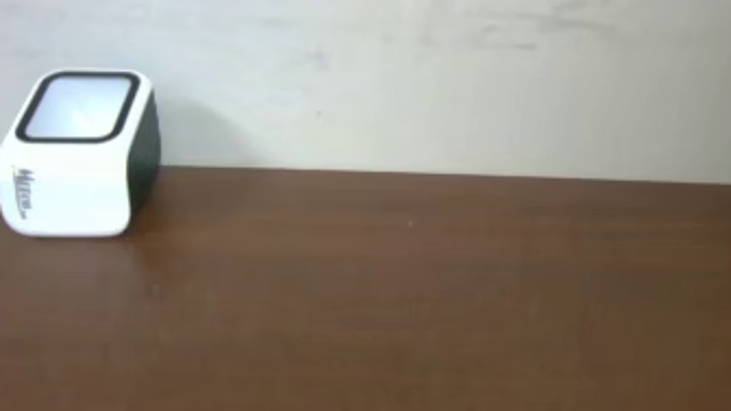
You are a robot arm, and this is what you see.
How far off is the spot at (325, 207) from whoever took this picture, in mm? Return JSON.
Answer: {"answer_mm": 575}
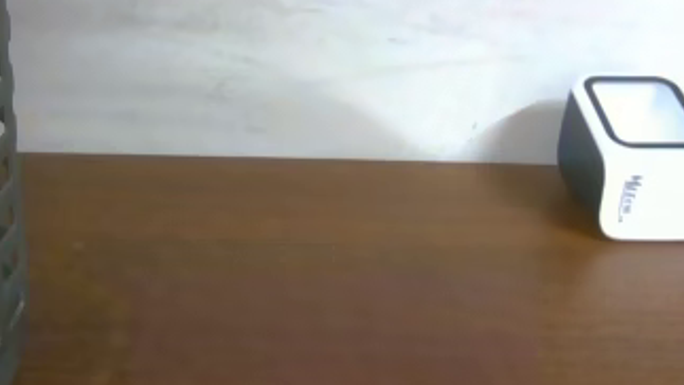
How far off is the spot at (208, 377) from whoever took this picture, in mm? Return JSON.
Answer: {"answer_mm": 364}
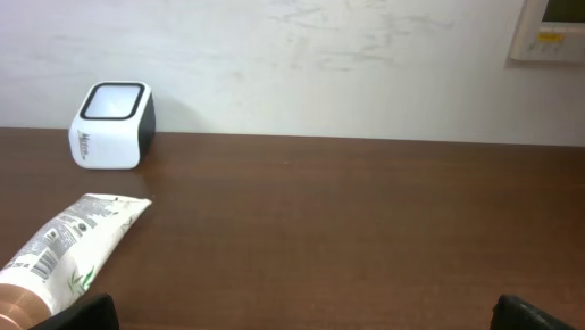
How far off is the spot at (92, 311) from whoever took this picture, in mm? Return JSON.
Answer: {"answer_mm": 85}
